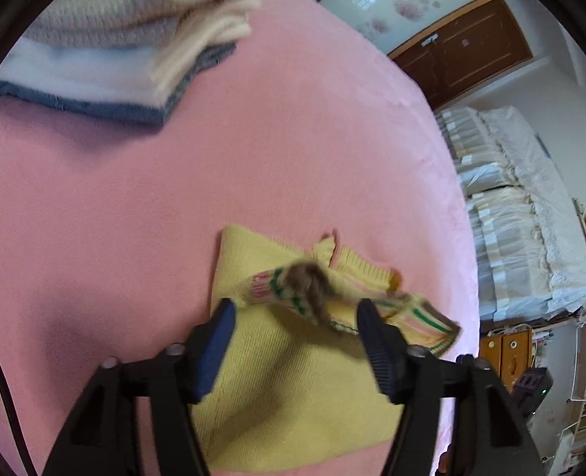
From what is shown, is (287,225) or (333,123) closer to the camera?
(287,225)

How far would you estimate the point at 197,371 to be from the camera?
0.06m

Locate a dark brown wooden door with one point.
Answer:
(466, 53)

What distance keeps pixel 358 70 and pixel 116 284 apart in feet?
2.33

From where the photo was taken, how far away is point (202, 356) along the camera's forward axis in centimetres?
6.7

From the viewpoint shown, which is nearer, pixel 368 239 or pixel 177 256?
pixel 177 256

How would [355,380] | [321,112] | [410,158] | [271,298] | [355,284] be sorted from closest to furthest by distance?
[271,298]
[355,380]
[355,284]
[321,112]
[410,158]

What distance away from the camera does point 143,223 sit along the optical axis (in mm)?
151

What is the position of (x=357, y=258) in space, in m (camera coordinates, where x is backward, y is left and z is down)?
(-0.255, -0.070, 0.023)

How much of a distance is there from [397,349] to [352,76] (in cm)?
60.9

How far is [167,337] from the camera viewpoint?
13.7 centimetres

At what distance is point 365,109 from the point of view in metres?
0.43

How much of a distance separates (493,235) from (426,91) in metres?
2.11

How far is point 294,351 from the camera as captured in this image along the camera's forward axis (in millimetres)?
149

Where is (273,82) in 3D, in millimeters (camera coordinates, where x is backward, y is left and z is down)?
(-291, 27, -224)

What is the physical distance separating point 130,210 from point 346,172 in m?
0.26

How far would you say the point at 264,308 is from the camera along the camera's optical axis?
0.15 metres

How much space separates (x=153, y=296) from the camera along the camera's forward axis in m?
0.14
